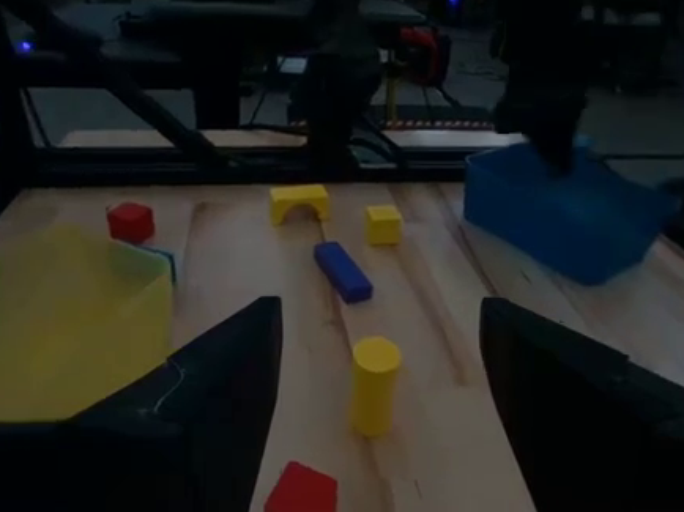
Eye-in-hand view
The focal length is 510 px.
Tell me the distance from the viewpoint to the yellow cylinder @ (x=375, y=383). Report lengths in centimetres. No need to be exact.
I'd estimate 30 centimetres.
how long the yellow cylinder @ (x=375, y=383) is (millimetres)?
It comes to about 67 millimetres.
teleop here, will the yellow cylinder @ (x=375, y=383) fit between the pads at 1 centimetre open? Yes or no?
No
